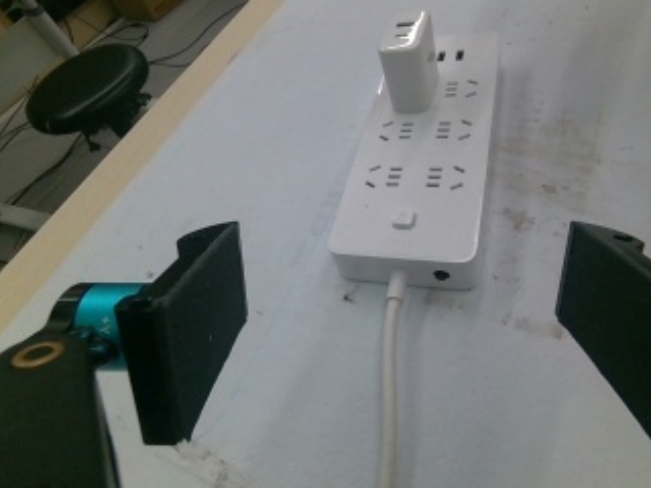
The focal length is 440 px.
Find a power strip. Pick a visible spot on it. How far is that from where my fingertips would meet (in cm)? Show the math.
Where the fingertips would meet: pixel (399, 273), depth ≈ 11.4 cm
Power strip: pixel (407, 220), depth ≈ 25.4 cm
Forward = object depth - fingertip depth = 25.4 - 11.4 = 14.0 cm
Right of the fingertips ≈ 1.6 cm
Down from the fingertips ≈ -2.1 cm
Total distance = sqrt(forward^2 + right^2 + down^2) = sqrt(14.0^2 + 1.6^2 + (-2.1)^2) = 14.2 cm
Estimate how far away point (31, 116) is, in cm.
107.8
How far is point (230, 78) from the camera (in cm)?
45.3
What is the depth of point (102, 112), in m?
1.069
